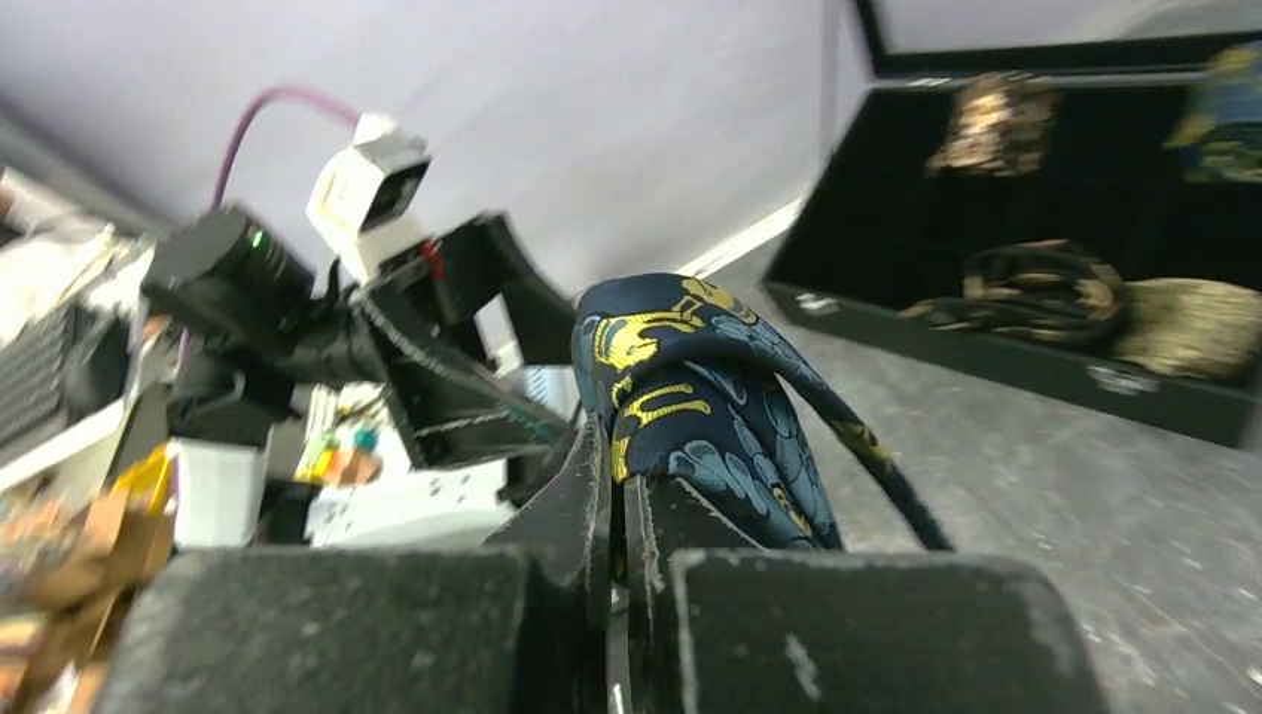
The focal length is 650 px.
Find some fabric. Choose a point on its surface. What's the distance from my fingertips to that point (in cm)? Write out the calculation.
Where the fingertips would meet: pixel (620, 431), depth ≈ 15.0 cm
Fabric: pixel (1216, 137), depth ≈ 41.8 cm
Ahead = object depth - fingertip depth = 41.8 - 15.0 = 26.8 cm
Right of the fingertips ≈ 38.7 cm
Down from the fingertips ≈ -16.2 cm
Distance = √(ahead² + right² + down²) = √(26.8² + 38.7² + (-16.2)²) = 49.8 cm
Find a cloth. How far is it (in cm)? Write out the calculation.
Location: (1045, 293)
Edges: (1011, 334), (1023, 245)
Span in the image = √((1023 - 1011)² + (334 - 245)²) = 90 px
Real span ≈ 6.2 cm
Depth = focal length × real span / span in the image = 650 × 6.2 / 90 = 44.8 cm
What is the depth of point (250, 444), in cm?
40.8
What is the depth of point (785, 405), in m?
0.140
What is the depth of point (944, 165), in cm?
53.8
